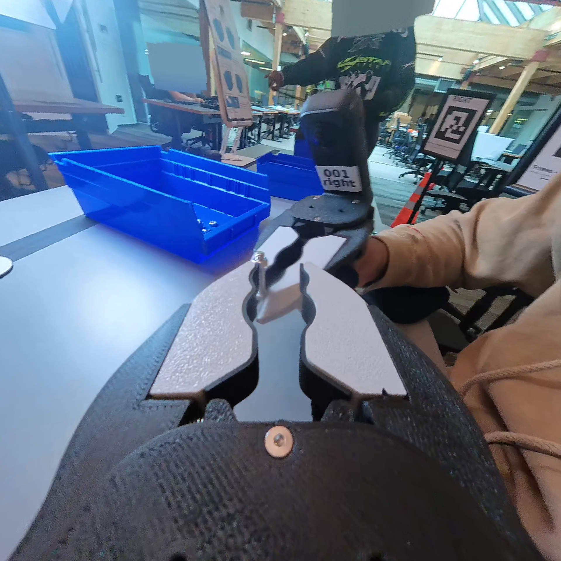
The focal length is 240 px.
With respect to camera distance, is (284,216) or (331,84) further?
(331,84)

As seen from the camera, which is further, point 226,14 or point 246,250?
point 226,14

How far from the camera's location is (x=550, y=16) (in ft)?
14.510

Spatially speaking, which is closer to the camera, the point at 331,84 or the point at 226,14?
the point at 226,14

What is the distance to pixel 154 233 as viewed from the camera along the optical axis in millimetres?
368

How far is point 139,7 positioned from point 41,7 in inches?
252.33

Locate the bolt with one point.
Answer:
(260,280)

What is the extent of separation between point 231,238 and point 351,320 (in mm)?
337

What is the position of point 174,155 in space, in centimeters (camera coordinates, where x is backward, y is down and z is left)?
(-51.8, -27.5, 23.2)

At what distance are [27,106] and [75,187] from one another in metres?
1.542

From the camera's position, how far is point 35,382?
0.655ft

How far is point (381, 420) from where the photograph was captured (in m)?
0.058

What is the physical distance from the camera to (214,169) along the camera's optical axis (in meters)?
0.497

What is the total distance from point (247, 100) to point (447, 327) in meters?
1.226

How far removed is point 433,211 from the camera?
128.57 inches

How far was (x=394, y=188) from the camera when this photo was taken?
162.50 inches

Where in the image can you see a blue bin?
(170, 194)

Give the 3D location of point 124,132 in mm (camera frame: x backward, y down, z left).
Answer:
(-4590, -2880, 3051)

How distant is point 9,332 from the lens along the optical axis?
23.2cm
